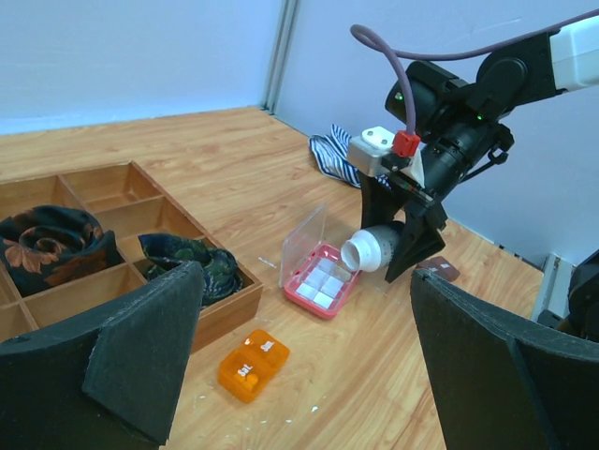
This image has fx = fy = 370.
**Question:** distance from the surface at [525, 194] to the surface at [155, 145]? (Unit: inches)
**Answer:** 26.4 in

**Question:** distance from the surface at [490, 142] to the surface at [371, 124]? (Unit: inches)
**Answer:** 17.8 in

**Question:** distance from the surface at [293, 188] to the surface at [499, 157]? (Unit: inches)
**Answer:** 12.5 in

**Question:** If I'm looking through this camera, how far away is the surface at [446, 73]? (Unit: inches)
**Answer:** 15.7 in

